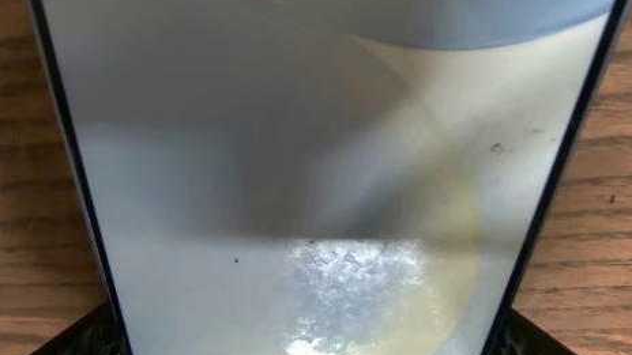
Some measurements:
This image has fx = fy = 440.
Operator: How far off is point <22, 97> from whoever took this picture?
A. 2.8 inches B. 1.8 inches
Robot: A.
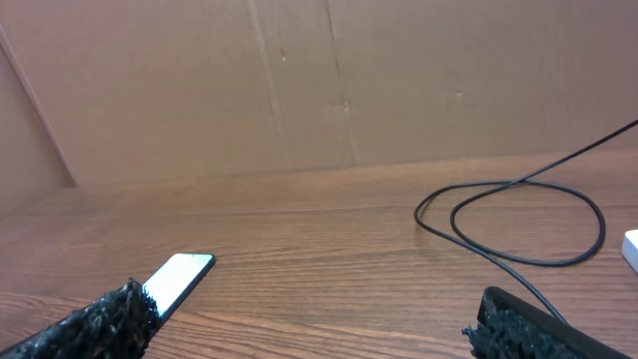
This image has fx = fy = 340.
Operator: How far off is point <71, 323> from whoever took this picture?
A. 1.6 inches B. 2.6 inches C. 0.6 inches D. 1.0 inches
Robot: B.
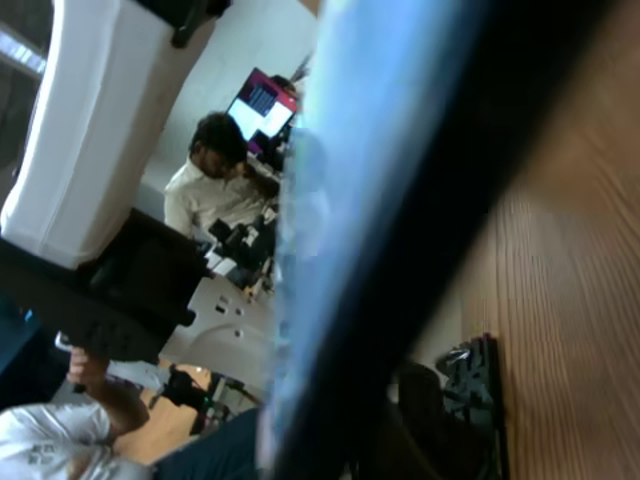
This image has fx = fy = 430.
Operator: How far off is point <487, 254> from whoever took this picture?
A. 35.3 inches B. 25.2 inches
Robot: B.
